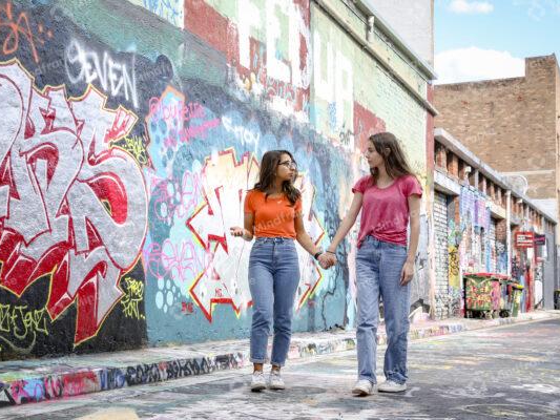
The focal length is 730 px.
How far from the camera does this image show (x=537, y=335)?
13.0 meters

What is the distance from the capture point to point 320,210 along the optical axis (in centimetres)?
1211

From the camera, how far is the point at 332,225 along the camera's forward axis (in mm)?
12560

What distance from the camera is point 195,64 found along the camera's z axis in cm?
853

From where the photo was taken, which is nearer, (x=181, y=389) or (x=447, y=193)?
(x=181, y=389)

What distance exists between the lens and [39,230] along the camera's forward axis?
6.06 meters

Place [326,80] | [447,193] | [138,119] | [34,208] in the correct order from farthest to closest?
[447,193], [326,80], [138,119], [34,208]

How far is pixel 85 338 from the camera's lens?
21.4 ft

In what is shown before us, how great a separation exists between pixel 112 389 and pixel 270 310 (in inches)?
53.3

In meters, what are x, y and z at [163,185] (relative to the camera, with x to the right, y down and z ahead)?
(-1.24, -0.26, 7.77)

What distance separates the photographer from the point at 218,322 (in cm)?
877

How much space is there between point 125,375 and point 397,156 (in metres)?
2.66

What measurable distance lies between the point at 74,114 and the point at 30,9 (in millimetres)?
953

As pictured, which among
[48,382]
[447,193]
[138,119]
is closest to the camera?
[48,382]

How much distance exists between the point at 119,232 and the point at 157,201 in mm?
739

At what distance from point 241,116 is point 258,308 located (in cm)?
469

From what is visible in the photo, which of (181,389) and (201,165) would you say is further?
(201,165)

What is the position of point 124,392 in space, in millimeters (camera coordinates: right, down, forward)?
(-1124, 1318, 5295)

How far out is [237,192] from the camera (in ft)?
30.8

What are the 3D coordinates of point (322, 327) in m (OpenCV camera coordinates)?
(0.69, 1.91, 11.91)

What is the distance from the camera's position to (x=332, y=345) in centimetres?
950

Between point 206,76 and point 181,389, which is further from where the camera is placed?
point 206,76

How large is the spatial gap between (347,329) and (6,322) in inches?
319
